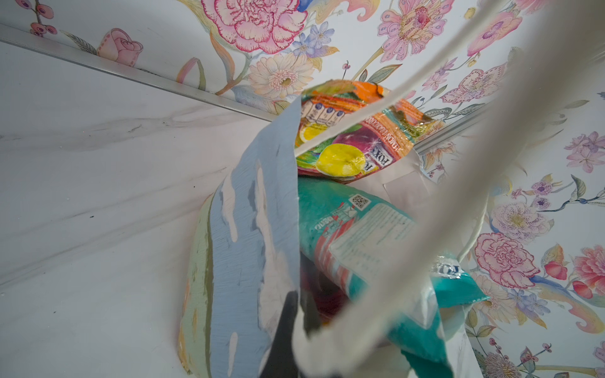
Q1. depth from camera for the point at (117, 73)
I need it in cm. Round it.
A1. 33

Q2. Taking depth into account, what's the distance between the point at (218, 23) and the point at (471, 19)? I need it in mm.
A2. 480

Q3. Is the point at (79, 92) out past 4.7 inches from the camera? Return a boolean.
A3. true

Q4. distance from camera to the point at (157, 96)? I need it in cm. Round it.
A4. 34

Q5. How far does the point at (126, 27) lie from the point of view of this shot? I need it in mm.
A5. 311

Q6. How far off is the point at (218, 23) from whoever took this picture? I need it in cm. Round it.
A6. 34

